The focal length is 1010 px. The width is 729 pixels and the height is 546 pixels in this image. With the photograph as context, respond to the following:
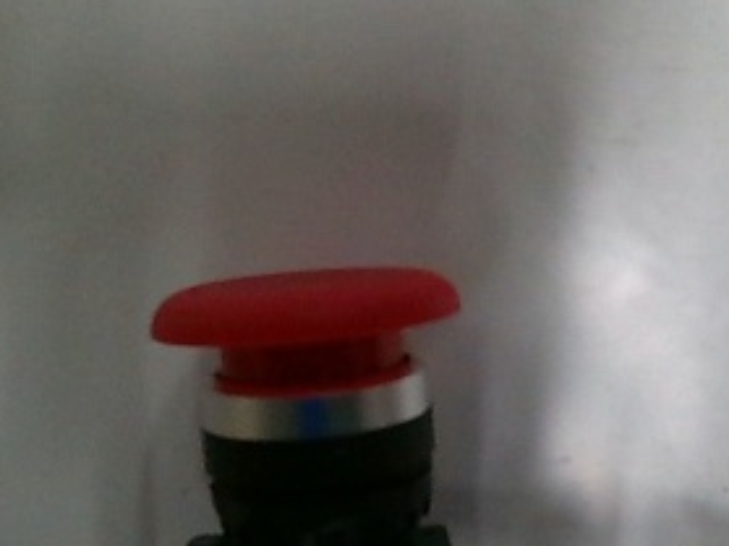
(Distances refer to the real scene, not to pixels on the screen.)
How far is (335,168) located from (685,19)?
0.06 metres

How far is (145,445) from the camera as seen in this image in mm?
166

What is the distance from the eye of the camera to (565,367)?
157mm

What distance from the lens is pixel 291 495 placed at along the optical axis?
0.421 feet

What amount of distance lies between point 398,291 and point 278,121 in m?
0.04

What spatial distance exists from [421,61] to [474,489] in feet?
0.22

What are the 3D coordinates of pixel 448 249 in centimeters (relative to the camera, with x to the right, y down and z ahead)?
(1.3, -0.4, 15.8)

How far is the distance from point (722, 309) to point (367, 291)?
6.1 centimetres

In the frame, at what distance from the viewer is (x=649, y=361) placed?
15.6 centimetres

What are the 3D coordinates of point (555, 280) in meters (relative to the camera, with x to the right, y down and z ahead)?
(0.030, 0.001, 0.157)

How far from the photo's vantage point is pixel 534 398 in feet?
0.52

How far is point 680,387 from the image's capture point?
0.509 ft

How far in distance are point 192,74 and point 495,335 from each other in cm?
6.2

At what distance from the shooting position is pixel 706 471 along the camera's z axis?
155 mm

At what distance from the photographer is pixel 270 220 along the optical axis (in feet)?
0.53

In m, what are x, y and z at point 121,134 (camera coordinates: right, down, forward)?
(-0.037, -0.021, 0.164)

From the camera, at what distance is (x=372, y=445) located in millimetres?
129

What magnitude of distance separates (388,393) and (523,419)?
0.04 metres
